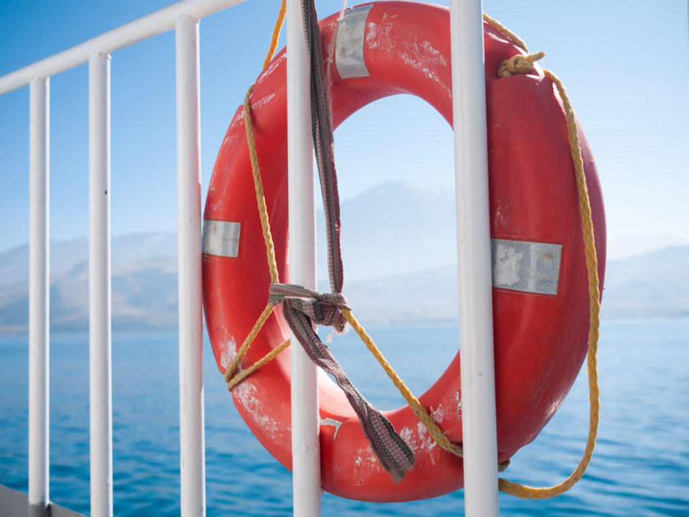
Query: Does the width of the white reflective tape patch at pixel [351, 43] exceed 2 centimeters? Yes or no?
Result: Yes.
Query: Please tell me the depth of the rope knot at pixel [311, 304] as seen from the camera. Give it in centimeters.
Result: That's 111.8 centimeters.
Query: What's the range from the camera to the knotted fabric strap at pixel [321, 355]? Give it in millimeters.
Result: Roughly 1106 millimeters.
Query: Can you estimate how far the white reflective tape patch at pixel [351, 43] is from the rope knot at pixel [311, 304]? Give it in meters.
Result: Around 0.374 meters, point to point.
